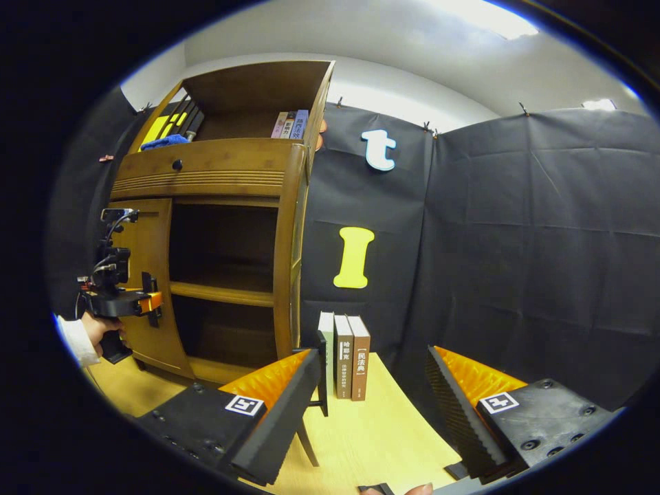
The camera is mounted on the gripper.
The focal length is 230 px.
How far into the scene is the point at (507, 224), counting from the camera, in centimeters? 64.4 cm
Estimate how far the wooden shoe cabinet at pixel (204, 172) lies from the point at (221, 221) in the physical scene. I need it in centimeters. 41.6 cm
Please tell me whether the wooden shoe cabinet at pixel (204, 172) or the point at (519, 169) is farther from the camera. the point at (519, 169)
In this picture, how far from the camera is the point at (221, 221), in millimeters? 779 mm
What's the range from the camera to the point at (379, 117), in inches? 41.2 in
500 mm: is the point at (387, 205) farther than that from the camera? yes
